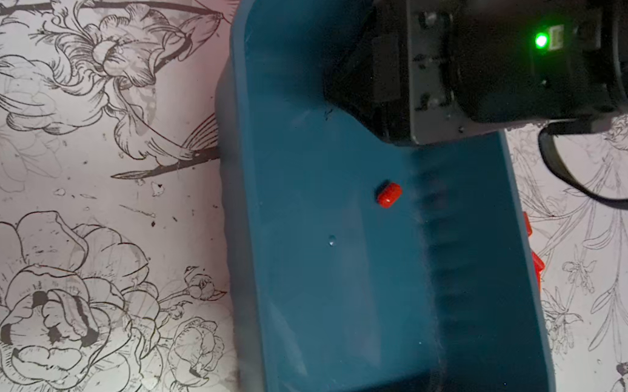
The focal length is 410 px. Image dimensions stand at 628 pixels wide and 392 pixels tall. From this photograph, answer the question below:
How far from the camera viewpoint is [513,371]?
0.240 metres

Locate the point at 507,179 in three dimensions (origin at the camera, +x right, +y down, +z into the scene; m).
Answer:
(0.104, -0.007, 0.251)

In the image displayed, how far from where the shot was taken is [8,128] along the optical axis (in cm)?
17.4

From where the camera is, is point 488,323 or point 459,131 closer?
point 459,131

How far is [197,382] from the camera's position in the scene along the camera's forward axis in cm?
19.4

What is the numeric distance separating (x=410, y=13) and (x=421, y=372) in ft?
0.641

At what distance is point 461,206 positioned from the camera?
27.1cm

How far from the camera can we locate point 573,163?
40.7 cm

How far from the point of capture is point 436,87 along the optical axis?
181mm

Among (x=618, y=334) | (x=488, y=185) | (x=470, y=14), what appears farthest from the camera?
(x=618, y=334)

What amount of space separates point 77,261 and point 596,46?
0.211 m

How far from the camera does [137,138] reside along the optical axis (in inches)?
8.09

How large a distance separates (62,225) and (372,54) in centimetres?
16.5

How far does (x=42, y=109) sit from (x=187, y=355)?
135 millimetres

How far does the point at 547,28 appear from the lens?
153mm

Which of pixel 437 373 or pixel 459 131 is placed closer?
pixel 459 131

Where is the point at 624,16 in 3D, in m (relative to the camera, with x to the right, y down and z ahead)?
(0.088, -0.048, 0.138)

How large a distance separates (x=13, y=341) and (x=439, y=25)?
0.720 feet

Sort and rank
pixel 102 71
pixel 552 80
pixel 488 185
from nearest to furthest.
pixel 552 80 < pixel 102 71 < pixel 488 185

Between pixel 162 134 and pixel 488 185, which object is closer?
pixel 162 134

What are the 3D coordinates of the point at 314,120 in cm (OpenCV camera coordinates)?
(-0.2, -4.4, 26.4)

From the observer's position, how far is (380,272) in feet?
0.873

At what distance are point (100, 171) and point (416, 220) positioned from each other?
0.201 meters
